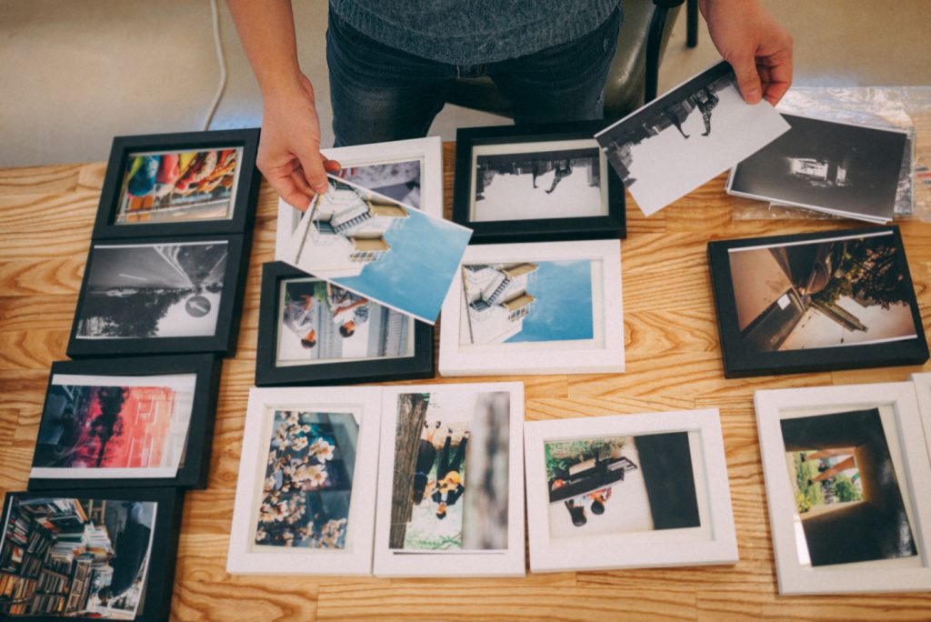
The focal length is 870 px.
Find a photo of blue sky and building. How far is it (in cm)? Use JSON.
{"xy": [527, 302], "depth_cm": 96.7}
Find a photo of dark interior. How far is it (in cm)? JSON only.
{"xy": [875, 484], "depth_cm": 86.0}
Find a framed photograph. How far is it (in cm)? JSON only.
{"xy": [628, 493], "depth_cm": 88.8}
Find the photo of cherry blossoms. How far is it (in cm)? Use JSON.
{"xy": [307, 480], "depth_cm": 93.6}
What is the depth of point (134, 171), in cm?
110.3
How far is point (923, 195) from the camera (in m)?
0.99
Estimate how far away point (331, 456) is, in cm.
94.1
